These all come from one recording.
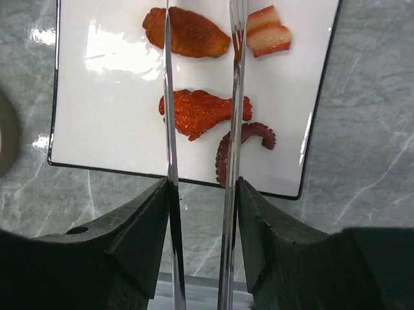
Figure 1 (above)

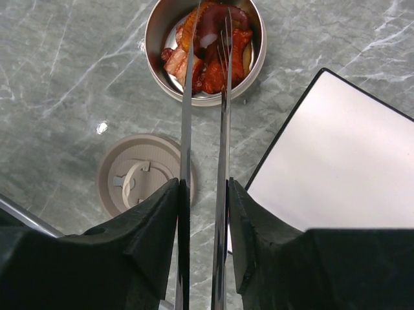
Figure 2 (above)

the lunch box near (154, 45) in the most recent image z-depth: 0.250 m
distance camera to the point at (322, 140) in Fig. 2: 0.260 m
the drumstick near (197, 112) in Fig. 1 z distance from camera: 0.191 m
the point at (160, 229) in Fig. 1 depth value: 0.126 m
